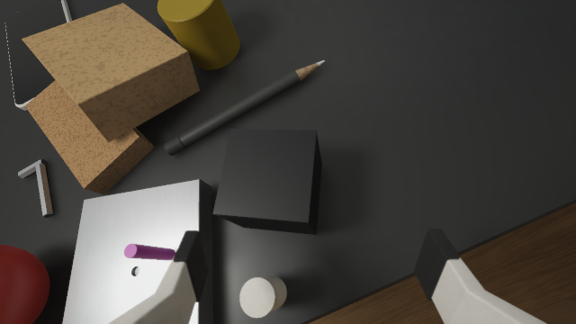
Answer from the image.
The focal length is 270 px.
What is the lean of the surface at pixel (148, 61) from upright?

Roughly 73°.

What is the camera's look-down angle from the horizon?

Roughly 66°.

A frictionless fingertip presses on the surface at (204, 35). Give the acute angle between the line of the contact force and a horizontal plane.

Roughly 0°.

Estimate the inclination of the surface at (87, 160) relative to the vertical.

Roughly 90°.

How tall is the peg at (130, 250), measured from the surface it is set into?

Roughly 4 centimetres.

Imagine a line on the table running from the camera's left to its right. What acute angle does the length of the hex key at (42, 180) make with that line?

Roughly 61°.

